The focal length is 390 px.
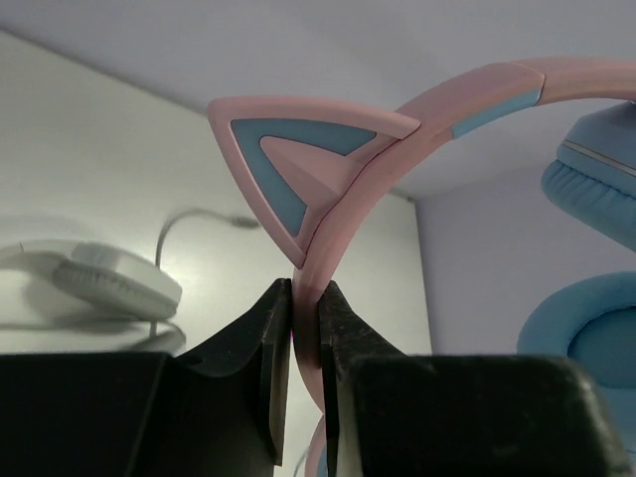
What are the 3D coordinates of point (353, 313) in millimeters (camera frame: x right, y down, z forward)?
(9, 19, 107)

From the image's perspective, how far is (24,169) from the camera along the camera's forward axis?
388 mm

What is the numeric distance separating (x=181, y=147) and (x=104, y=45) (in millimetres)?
143

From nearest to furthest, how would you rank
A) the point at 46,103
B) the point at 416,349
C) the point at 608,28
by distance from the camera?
the point at 46,103 → the point at 608,28 → the point at 416,349

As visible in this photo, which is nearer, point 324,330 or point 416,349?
point 324,330

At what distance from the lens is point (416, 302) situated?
92.5 cm

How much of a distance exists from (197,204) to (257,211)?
44.7 cm

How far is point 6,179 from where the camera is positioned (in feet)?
1.232

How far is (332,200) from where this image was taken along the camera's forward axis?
10.8 centimetres

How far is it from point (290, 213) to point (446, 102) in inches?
1.99

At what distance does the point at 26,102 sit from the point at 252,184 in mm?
430

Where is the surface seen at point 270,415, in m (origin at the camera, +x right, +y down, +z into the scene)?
(-0.011, 0.039, 0.087)

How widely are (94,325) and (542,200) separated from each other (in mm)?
848

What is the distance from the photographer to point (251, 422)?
0.068 m

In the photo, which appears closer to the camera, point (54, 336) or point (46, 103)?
point (54, 336)

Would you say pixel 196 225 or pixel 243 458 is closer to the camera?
pixel 243 458

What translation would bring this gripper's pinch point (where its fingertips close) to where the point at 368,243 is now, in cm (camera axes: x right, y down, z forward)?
(10.5, -1.7, 67.2)

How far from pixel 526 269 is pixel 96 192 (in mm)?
809

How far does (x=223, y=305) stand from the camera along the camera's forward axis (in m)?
0.531

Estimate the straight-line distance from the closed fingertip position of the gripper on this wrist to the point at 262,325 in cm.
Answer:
5.3

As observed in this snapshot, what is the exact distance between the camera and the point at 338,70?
0.498m

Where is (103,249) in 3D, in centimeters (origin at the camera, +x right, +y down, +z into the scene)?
(-19.9, 0.5, 35.3)

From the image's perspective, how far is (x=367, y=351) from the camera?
0.081 m

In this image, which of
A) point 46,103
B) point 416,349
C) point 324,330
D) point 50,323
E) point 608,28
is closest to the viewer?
point 324,330

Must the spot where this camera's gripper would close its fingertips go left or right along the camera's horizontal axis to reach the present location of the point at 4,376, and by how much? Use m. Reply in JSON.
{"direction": "left", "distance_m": 0.021}

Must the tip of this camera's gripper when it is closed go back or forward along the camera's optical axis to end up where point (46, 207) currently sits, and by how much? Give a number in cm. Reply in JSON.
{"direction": "forward", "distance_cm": 24.6}

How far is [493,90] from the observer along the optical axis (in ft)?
0.315
